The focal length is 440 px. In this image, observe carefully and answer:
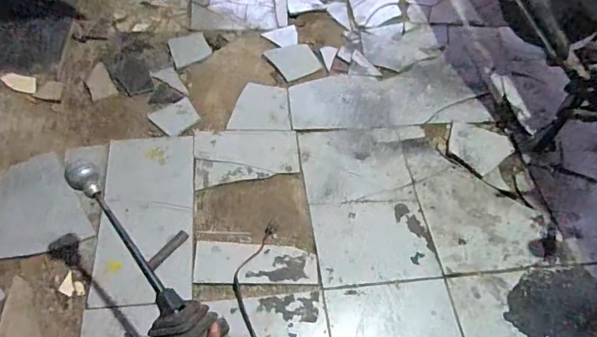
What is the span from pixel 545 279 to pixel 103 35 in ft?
3.89

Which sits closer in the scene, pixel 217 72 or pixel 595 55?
pixel 595 55

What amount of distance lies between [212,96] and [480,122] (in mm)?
671

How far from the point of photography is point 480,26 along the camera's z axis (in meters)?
1.31

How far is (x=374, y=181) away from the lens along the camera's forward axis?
99.8 cm

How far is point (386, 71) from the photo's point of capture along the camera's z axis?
118.6 cm

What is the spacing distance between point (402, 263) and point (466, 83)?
0.56 m

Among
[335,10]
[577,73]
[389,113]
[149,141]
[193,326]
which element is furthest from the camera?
[335,10]

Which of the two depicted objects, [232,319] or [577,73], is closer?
[232,319]

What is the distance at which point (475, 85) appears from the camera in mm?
1188

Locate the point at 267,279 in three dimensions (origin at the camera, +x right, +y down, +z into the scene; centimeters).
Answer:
(-6.1, 21.5, 84.3)

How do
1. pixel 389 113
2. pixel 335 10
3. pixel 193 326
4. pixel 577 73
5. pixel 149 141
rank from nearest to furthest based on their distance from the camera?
pixel 193 326 < pixel 577 73 < pixel 149 141 < pixel 389 113 < pixel 335 10

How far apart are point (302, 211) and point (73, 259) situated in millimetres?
462

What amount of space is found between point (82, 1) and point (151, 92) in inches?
14.54

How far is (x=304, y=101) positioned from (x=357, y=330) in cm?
56.7

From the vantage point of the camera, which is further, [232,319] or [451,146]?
[451,146]

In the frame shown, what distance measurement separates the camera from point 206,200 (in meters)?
0.94

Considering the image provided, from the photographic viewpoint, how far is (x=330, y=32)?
1267 millimetres

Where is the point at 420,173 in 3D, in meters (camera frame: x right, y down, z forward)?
(0.277, 0.012, 1.012)

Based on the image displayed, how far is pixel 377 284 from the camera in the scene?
855 millimetres

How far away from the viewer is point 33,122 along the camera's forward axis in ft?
3.23

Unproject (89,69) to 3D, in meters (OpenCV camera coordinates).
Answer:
(-0.519, -0.244, 1.090)

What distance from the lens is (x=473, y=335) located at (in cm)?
81.6
